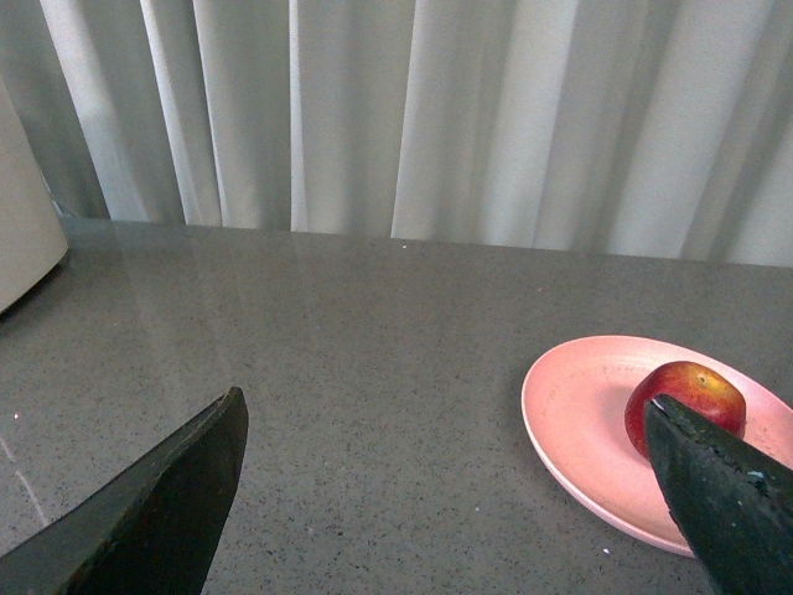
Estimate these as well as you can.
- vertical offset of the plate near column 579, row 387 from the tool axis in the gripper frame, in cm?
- Go 22.9 centimeters down.
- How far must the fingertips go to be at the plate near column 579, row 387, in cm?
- Something like 40.0 centimeters.
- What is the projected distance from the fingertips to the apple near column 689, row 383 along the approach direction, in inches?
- Roughly 8.1 inches.
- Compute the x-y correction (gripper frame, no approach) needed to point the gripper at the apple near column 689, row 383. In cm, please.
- Shift 20.8 centimeters right and 16.2 centimeters down.
